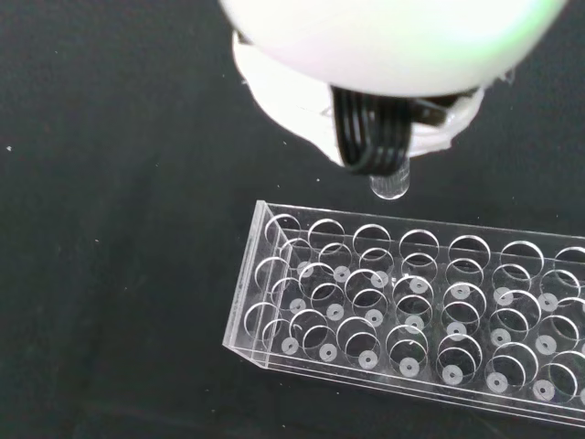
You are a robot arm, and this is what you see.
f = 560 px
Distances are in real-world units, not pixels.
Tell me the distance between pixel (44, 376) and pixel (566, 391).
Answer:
12.4 inches
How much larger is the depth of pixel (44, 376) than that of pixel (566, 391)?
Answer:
2.4 inches
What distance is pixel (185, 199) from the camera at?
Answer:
15.6 inches
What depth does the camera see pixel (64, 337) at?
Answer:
14.7 inches
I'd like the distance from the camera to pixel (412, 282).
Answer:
13.5 inches
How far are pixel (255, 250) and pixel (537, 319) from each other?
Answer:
6.5 inches
